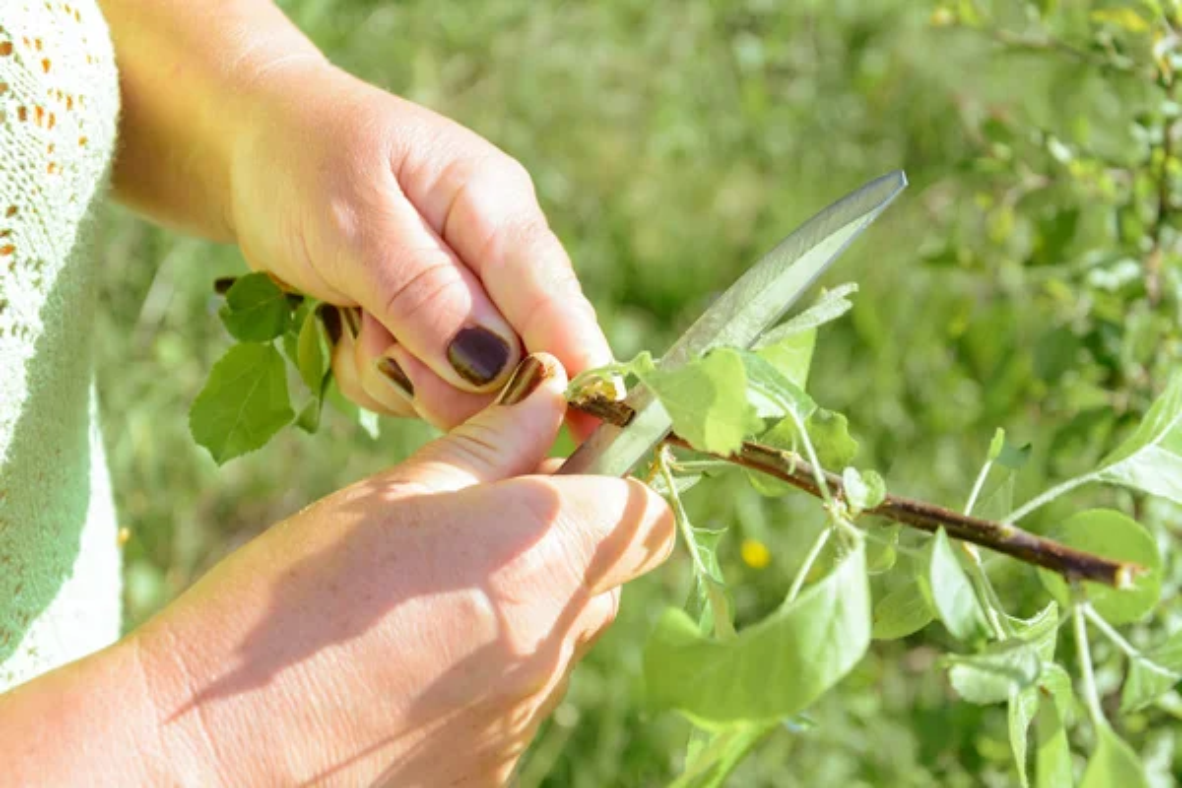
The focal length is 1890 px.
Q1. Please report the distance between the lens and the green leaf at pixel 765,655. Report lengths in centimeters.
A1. Around 43.6 cm

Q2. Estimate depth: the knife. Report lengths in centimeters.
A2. Around 53.3 cm

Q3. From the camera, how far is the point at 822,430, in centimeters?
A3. Around 51.1 cm

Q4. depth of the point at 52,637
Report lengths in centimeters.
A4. Around 67.4 cm

